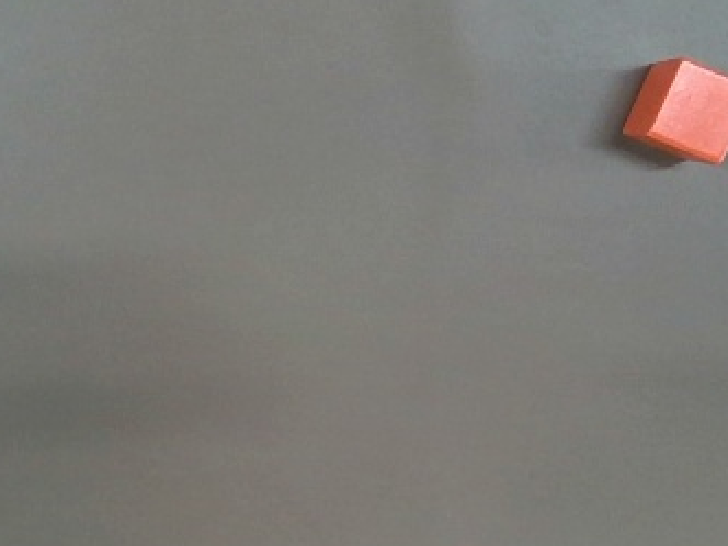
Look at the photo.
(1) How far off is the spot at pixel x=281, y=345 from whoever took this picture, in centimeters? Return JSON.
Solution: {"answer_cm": 58.0}
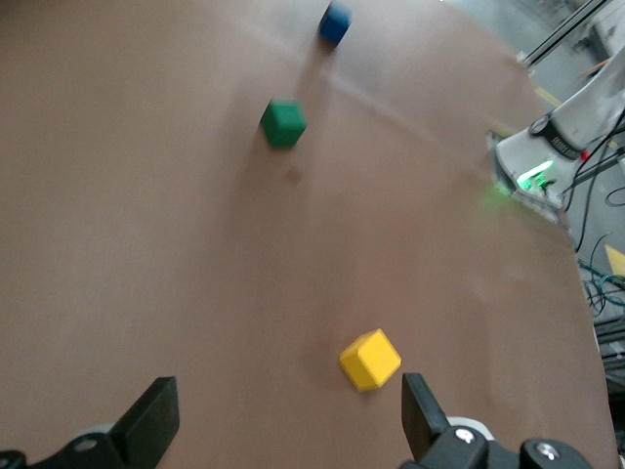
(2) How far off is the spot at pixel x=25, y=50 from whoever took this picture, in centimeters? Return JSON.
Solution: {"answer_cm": 48.2}
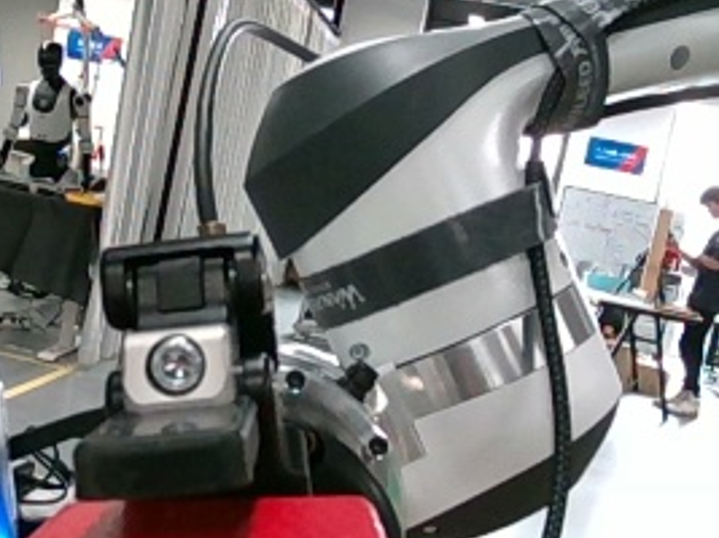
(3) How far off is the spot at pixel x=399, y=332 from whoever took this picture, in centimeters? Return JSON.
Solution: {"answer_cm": 42.2}
